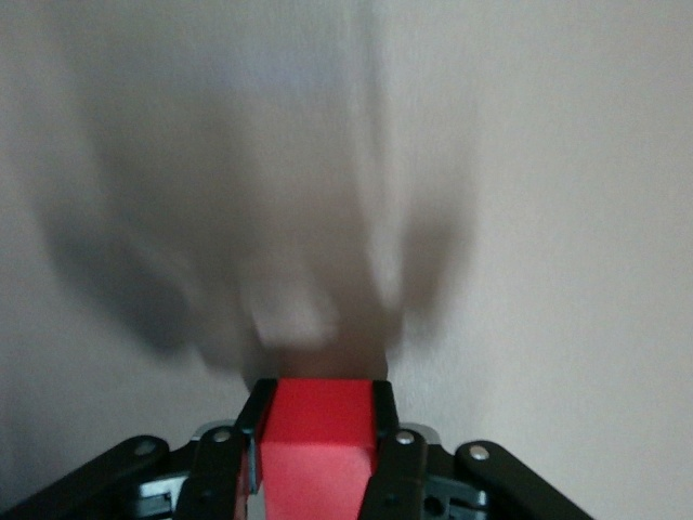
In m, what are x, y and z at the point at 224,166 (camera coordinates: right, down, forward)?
(-0.038, -0.030, 0.128)

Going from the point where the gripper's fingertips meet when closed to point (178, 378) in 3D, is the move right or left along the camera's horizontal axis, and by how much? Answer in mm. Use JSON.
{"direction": "left", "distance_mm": 55}

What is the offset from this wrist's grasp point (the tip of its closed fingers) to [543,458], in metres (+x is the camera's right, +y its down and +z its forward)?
(0.092, 0.019, 0.011)

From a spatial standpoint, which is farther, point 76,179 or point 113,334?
point 113,334

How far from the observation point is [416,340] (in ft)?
0.501

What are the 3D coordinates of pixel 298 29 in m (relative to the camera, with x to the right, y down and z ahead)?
(-0.014, -0.064, 0.114)

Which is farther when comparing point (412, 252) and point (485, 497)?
point (412, 252)

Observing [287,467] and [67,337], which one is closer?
[287,467]

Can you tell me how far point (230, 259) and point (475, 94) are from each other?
0.092m

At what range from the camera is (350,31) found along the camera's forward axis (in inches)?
4.57

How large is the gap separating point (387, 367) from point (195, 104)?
110 millimetres

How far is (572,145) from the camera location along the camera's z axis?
0.126 metres

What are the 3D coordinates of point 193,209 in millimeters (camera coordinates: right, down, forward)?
(-50, -18, 134)

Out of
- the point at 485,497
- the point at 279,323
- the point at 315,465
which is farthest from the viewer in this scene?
the point at 279,323

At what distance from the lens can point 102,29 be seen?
11.5 centimetres

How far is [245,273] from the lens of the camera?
142mm

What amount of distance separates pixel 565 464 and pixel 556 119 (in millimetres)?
142

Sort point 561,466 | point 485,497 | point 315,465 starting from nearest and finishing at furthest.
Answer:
point 485,497 → point 315,465 → point 561,466

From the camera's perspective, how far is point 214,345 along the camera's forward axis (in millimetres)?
154

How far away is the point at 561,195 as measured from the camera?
13.2 centimetres

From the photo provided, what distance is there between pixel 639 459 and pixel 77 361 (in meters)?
0.230

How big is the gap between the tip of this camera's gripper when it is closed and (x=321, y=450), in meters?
0.042

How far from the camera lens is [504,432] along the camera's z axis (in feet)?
0.556

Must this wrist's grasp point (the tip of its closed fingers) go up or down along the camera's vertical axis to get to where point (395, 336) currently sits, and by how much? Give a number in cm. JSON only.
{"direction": "up", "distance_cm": 3.6}

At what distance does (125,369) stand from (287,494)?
0.078 metres

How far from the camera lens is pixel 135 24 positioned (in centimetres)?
11.3

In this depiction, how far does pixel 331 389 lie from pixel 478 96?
10.5cm
